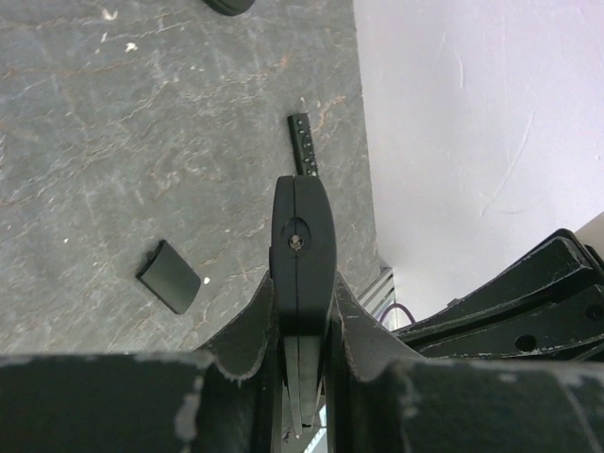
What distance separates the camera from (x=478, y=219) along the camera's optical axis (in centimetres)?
74.7

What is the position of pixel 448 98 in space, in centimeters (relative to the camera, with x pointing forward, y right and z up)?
(72.2, 26.4, 23.0)

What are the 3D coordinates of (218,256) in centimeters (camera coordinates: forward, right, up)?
(39.4, -8.0, -2.9)

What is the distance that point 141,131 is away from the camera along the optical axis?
1.047 feet

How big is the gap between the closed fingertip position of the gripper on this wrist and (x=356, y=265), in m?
0.557

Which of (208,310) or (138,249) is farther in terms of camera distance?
(208,310)

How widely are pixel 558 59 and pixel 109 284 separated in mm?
711

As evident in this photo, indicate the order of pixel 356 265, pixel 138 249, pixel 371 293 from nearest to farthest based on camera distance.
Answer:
pixel 138 249 < pixel 356 265 < pixel 371 293

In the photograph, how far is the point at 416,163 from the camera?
77.6 cm

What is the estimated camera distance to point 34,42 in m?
0.252

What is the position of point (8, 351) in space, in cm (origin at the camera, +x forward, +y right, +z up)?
(23.7, -16.9, -7.2)

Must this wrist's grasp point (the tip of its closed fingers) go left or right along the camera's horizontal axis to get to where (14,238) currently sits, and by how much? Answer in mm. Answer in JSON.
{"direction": "left", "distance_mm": 170}

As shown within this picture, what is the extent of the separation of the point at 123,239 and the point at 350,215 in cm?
43.3

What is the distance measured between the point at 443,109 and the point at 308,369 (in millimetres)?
721

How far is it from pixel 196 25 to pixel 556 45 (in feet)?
1.865

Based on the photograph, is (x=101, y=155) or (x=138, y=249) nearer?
(x=101, y=155)

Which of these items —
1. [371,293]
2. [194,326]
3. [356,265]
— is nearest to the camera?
[194,326]

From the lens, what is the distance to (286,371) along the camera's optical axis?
0.346 feet

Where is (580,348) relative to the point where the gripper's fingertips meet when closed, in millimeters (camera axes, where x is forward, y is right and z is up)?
(33, 127, -37)

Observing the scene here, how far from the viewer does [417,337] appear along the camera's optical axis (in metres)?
0.208

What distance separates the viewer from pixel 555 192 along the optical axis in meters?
0.677

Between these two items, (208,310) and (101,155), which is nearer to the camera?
(101,155)

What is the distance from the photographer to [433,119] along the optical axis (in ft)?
2.434

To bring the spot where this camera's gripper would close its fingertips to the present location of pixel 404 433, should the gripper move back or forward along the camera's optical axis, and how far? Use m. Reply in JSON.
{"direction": "back", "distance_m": 0.114}

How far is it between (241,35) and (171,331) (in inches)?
12.12

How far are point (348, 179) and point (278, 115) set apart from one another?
0.215 meters

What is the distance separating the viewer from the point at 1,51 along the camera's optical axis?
237mm
